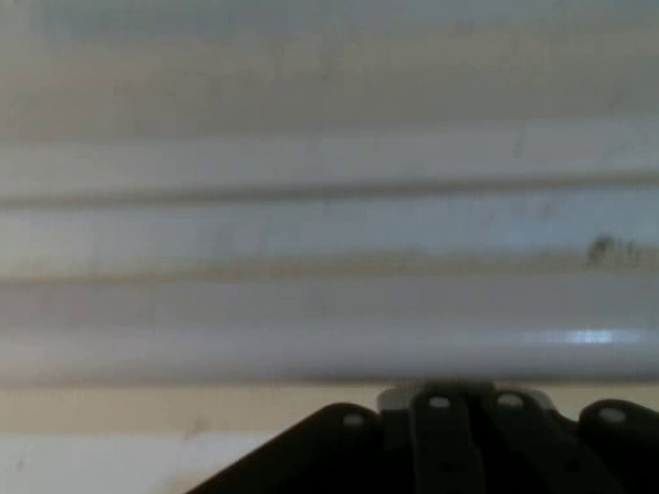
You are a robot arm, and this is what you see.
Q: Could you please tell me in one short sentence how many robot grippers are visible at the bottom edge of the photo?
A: There is one gripper visible.
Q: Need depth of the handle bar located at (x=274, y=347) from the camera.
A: 0.152 m
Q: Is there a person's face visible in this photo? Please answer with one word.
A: No
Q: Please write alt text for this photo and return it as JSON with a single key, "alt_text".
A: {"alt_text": "Blurry close-up of a pale surface with horizontal ridges, with a dark gripper at the bottom edge."}
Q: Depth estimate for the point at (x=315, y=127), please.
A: 0.283 m
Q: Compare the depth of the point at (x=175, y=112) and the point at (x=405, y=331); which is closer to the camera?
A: The point at (x=405, y=331)
